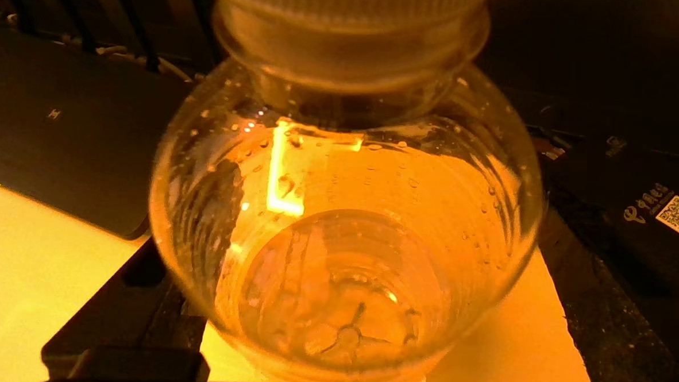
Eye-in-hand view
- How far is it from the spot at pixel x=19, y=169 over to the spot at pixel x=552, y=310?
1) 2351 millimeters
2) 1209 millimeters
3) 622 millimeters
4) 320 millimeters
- 4) 320 millimeters
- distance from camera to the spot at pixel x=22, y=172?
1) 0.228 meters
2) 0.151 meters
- 1) 0.228 meters
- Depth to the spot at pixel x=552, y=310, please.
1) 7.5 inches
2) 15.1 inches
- 1) 7.5 inches
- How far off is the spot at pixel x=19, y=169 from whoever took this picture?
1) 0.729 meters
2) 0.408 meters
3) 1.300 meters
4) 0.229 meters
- 4) 0.229 meters
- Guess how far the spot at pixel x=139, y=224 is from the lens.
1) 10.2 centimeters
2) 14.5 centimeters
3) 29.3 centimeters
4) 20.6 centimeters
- 4) 20.6 centimeters
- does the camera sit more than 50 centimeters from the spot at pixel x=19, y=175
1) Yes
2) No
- 2) No
